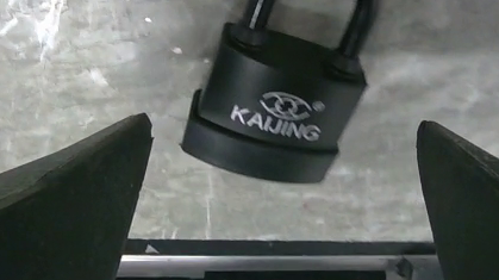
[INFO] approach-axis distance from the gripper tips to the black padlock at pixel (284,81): 13 mm
